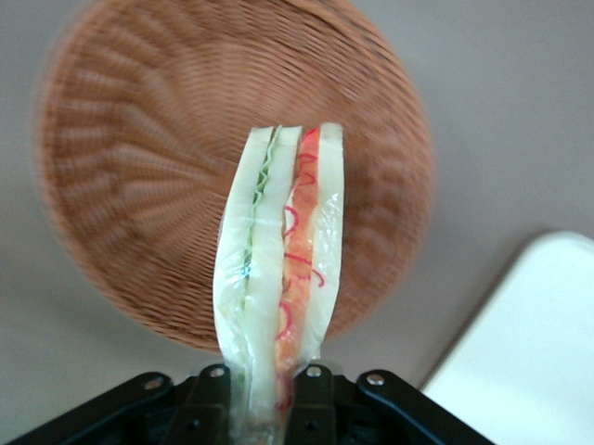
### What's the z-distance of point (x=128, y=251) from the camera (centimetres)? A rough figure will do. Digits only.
32

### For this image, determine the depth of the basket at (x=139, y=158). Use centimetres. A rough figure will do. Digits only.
30

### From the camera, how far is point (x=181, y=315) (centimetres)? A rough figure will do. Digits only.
32

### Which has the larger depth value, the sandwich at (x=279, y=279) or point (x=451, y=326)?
point (x=451, y=326)

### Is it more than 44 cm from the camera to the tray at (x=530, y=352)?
no

